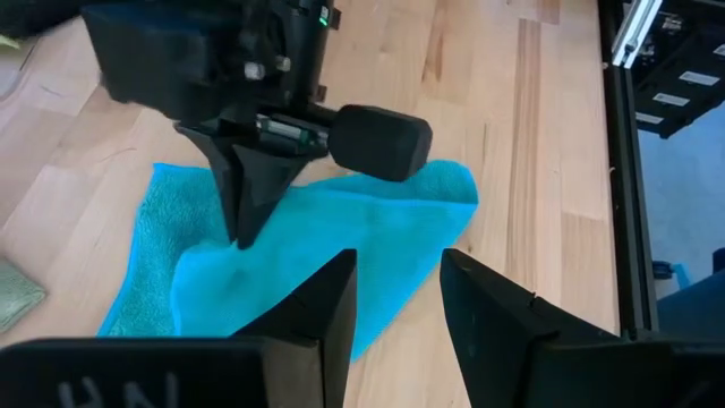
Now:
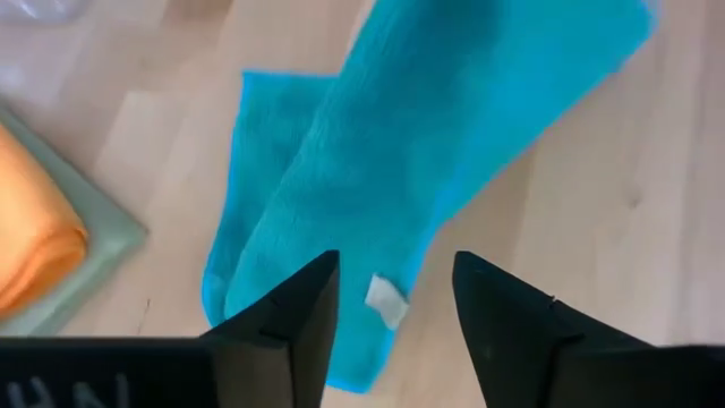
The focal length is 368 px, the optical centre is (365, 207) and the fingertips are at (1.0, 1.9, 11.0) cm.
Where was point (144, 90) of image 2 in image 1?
[58, 165]
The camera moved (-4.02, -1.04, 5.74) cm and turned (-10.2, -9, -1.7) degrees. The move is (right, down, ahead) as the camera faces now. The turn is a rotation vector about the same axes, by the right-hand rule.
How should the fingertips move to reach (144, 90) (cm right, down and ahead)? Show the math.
Match in image 1: (58, 165)
Lens distortion: small
Without the rotation = (58, 165) rotated by (10.2, 9, 1.7) degrees = (139, 97)
Shift in y = 97 - 90 = 7 px, too small to triangulate
Estimated depth ≈ 26.3 cm
Right of the camera ≈ -16.0 cm
Down from the camera ≈ -8.5 cm
Offset = (right, down, depth) - fingertips = (-16.0, -8.5, 26.3) - (1.0, 1.9, 11.0) = (-17.0, -10.4, 15.3) cm
If I closed now, would that point be between the fingertips? no
